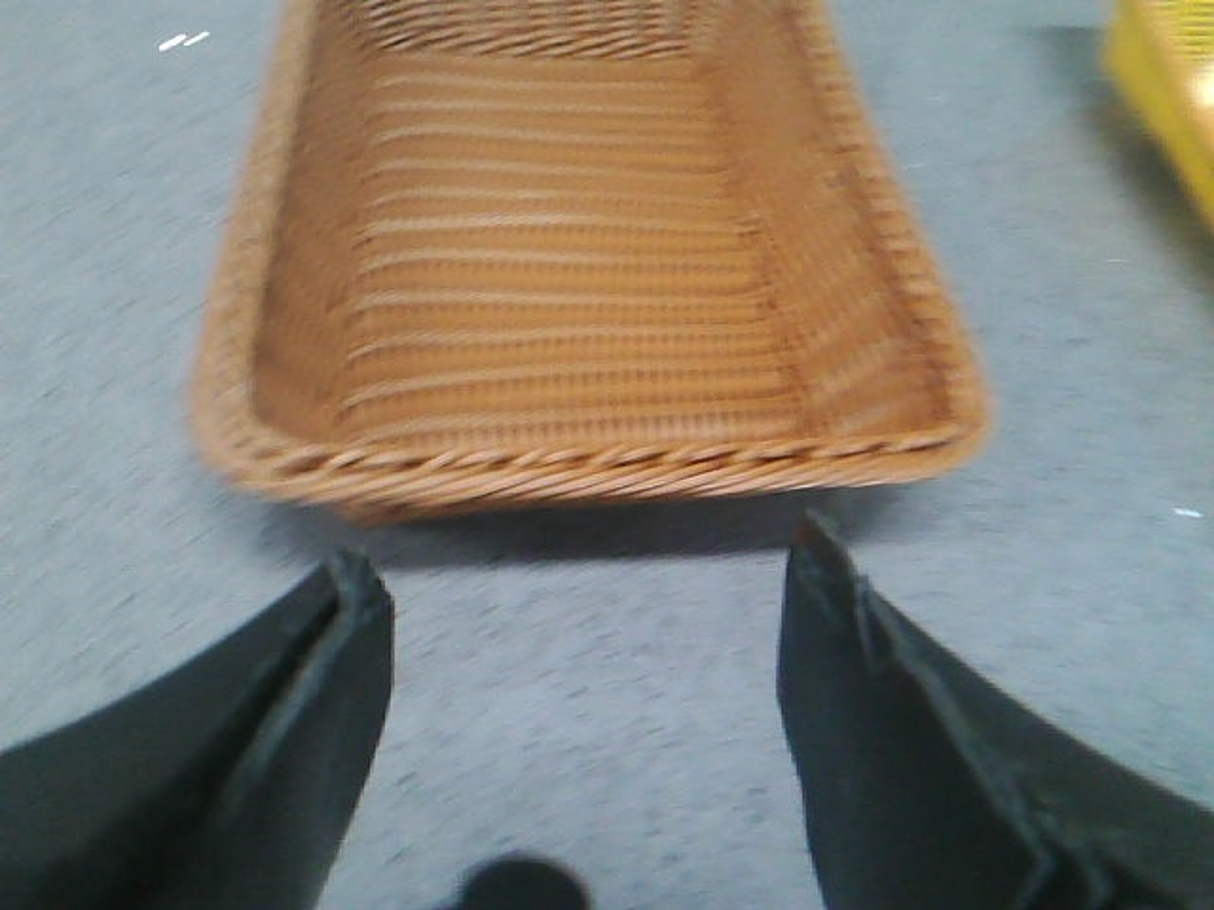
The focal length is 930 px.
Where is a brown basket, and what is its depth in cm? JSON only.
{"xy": [562, 251], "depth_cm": 39.7}
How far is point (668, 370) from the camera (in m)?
0.357
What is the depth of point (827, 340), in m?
0.355
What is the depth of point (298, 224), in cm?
33.4
